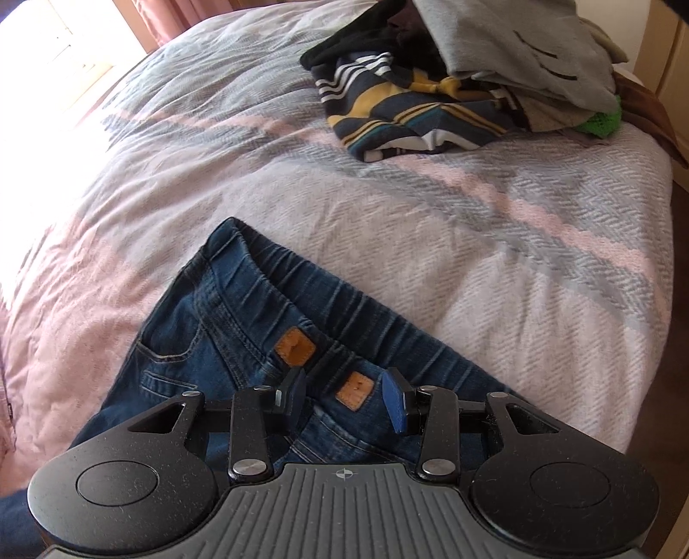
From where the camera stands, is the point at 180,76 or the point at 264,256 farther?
the point at 180,76

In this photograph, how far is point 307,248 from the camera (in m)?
0.28

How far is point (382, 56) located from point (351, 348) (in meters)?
0.33

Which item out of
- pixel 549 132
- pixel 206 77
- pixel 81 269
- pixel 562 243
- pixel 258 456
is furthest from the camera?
pixel 206 77

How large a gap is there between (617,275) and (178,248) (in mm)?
458

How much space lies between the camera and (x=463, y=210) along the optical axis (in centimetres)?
27.6

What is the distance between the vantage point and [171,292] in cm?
29.0

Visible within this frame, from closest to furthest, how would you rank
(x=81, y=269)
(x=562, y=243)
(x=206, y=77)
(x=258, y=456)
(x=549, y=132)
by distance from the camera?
(x=258, y=456) → (x=562, y=243) → (x=549, y=132) → (x=81, y=269) → (x=206, y=77)

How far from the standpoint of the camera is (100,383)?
1.026ft

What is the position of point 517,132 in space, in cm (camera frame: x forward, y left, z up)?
(29.0, -19.9, 18.9)

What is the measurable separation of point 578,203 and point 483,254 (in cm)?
12.7

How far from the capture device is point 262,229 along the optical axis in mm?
304

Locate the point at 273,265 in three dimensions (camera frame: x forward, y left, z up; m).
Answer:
(0.264, 0.057, 0.027)

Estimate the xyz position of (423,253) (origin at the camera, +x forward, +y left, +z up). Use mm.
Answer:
(264, -68, 38)

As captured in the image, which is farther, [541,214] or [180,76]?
[180,76]

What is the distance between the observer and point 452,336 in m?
0.23

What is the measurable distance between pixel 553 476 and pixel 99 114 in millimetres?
1158

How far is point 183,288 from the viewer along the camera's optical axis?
28.8 cm

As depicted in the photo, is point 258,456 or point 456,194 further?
point 456,194

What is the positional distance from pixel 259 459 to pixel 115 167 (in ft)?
2.12

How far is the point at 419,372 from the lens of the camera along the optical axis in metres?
0.21

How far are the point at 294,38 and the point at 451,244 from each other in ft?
1.88

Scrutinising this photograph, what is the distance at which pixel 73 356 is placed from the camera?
0.33m
